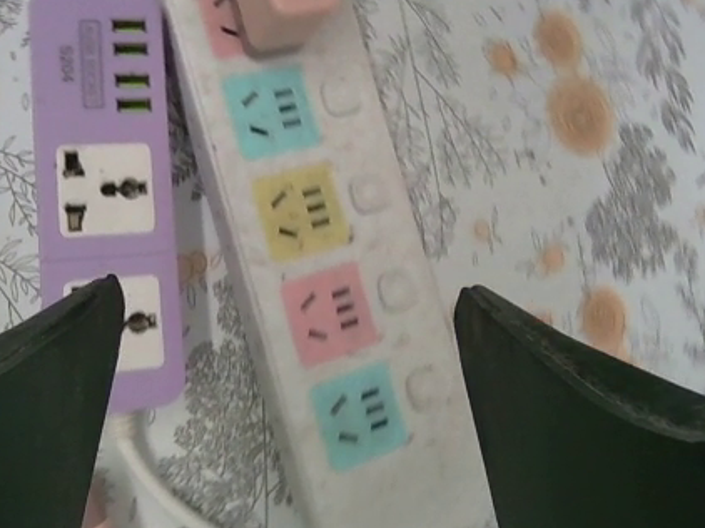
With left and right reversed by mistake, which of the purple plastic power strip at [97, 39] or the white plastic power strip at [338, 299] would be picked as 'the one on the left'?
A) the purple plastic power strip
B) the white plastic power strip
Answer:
B)
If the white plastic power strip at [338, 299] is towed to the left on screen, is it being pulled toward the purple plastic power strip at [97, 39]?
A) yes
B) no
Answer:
A)
